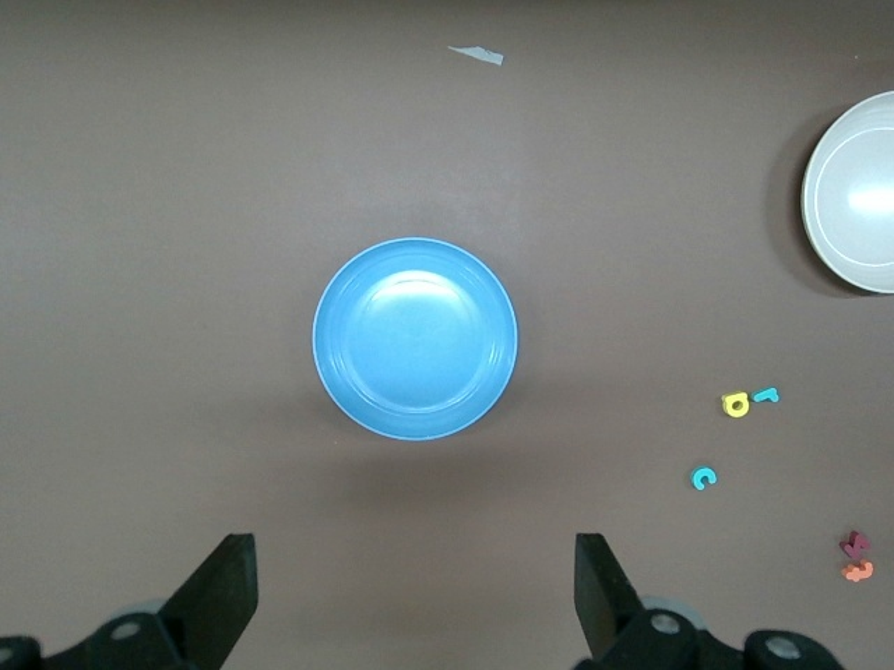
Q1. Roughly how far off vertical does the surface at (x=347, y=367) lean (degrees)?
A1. 67°

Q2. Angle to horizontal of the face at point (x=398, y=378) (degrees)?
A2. 2°

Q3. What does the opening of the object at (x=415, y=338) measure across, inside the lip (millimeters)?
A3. 186 mm

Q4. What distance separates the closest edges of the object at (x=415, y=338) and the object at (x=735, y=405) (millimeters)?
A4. 226 mm

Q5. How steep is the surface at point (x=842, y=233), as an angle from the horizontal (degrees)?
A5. 1°

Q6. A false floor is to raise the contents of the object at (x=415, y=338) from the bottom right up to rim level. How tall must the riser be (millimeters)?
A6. 17 mm

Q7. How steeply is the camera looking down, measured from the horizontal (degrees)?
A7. 85°

